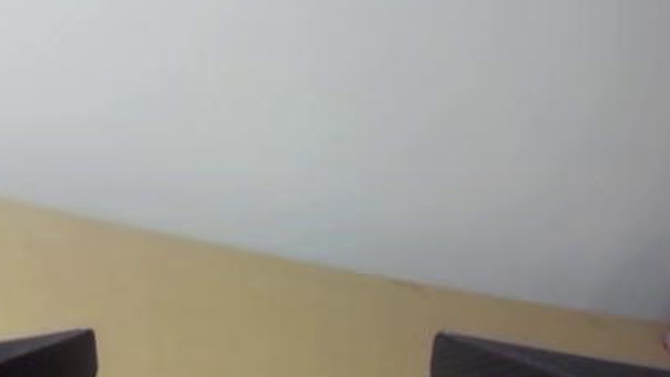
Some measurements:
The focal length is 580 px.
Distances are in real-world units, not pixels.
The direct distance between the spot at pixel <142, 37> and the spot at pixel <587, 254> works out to 74.7 cm.
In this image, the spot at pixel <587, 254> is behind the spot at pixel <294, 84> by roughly 21.8 cm.
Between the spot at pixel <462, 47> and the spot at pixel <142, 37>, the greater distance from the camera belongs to the spot at pixel <462, 47>.
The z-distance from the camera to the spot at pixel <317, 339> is 45.1 cm.
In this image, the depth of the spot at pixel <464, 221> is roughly 78.9 cm.
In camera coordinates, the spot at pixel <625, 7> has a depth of 77.7 cm.
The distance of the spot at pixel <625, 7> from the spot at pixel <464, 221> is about 42.2 cm.
